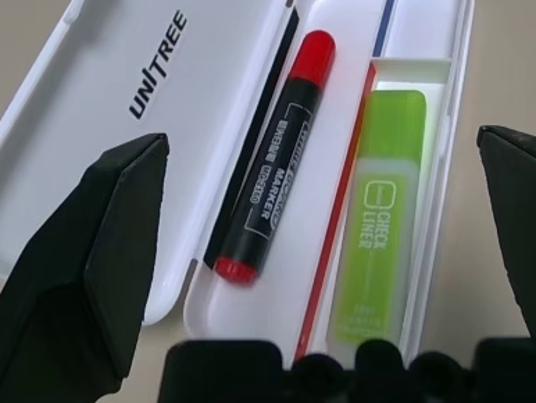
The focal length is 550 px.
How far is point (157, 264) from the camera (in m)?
0.21
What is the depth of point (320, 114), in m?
0.25
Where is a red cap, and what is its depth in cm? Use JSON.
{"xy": [313, 57], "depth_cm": 25.8}
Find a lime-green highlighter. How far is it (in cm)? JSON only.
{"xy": [381, 211], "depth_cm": 20.7}
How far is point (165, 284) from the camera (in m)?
0.21
